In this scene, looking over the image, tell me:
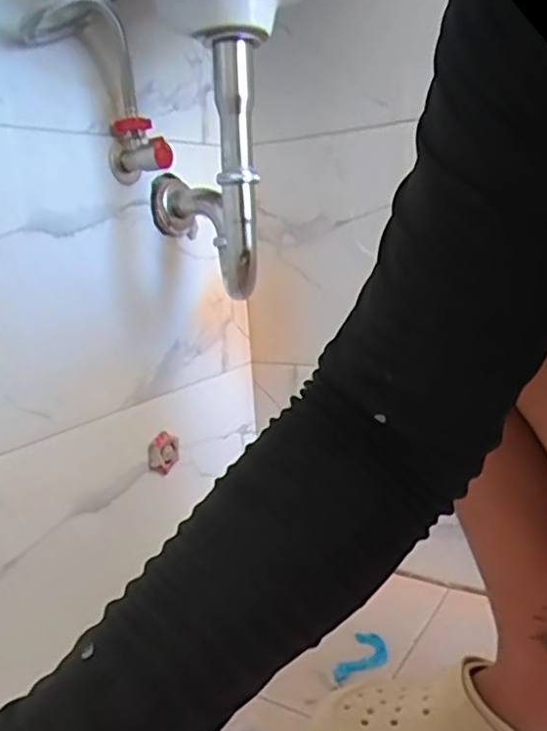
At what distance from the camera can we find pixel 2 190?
725 mm

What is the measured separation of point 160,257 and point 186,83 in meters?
0.20

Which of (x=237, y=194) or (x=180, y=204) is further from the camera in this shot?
(x=180, y=204)

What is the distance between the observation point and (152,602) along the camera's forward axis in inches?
11.55

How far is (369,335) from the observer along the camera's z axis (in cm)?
32.0

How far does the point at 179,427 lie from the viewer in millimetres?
832

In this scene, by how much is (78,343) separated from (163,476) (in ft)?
0.67

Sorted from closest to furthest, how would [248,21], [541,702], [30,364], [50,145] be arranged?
[541,702] < [248,21] < [30,364] < [50,145]

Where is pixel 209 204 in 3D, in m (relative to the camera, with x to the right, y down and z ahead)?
(-0.071, -0.177, 0.735)

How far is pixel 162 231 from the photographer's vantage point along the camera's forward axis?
783 millimetres

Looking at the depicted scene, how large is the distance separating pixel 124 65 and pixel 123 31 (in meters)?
0.03

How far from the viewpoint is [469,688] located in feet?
1.79

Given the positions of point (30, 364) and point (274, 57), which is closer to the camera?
point (30, 364)

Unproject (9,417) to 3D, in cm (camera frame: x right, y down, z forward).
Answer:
(-25.7, 5.1, 64.5)

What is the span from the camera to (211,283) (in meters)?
0.86

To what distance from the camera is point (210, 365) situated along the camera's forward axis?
2.877 feet

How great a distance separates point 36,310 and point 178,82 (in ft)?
1.04

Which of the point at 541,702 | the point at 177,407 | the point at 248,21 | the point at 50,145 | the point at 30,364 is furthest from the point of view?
the point at 177,407

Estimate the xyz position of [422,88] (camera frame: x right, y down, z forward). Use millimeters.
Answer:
(180, -335, 806)

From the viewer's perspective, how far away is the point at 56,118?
71.8cm

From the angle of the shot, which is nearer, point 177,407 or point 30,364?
point 30,364

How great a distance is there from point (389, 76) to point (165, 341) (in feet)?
1.36

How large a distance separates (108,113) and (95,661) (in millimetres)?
569
